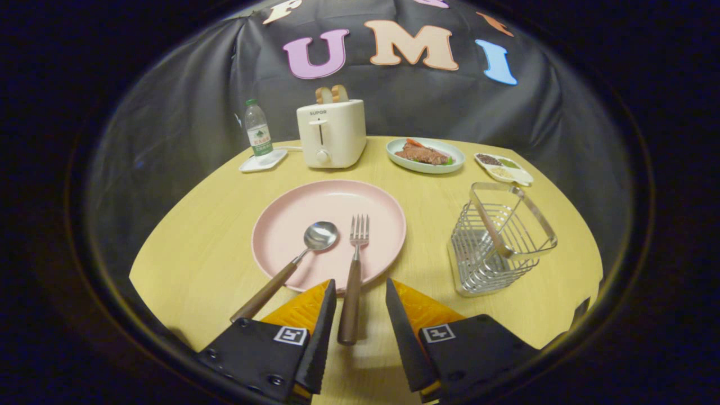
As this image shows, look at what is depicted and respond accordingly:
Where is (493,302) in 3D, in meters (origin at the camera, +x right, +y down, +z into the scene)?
(0.148, 0.122, 0.145)

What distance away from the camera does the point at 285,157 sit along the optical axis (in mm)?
508

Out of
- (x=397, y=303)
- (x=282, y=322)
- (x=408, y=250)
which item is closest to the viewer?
(x=282, y=322)

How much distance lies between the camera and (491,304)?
0.471 feet

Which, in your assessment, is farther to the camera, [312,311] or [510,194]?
[510,194]

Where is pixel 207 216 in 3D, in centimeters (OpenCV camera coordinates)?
(-33.5, 1.7, 28.9)

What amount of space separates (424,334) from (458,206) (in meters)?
0.28

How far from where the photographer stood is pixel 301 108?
1.043ft

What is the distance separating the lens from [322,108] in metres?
0.30

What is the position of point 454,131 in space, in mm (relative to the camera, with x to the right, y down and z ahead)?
(373, -371, 634)

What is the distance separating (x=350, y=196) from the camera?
1.018ft

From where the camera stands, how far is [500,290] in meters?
0.15

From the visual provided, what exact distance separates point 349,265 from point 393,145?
395 millimetres

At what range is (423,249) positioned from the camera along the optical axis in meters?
0.22

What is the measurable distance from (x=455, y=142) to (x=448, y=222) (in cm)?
51.3

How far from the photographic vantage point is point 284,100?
2.044 ft

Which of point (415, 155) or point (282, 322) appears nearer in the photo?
point (282, 322)

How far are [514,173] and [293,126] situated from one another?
86.3 cm

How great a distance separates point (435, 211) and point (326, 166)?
254 mm

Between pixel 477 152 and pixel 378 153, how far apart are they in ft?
1.17

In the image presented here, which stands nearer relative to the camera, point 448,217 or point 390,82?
point 448,217

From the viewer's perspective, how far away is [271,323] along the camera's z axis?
2.93 inches

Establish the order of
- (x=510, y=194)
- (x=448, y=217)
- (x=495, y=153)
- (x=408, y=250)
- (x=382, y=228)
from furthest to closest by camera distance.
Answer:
(x=495, y=153) → (x=510, y=194) → (x=448, y=217) → (x=382, y=228) → (x=408, y=250)
